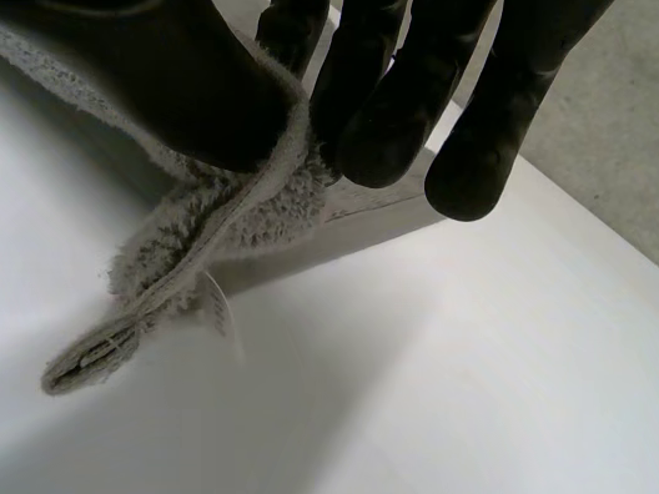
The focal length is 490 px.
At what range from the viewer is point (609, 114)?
58.1 centimetres

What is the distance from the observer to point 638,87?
1.835 ft

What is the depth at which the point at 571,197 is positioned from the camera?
61.3cm

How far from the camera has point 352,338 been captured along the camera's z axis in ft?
0.774

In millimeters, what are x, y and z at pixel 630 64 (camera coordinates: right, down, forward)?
(340, -207, 556)

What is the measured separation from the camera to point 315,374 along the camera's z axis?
0.213 meters

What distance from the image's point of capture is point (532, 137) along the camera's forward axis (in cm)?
63.0

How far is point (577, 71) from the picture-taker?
0.583 metres

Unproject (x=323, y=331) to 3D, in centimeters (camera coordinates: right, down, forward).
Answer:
(-0.3, 3.9, 22.9)

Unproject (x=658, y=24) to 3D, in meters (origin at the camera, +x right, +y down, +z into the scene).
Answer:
(0.357, -0.242, 0.533)

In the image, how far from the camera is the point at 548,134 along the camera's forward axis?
62.0cm

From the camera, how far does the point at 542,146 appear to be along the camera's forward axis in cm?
62.7
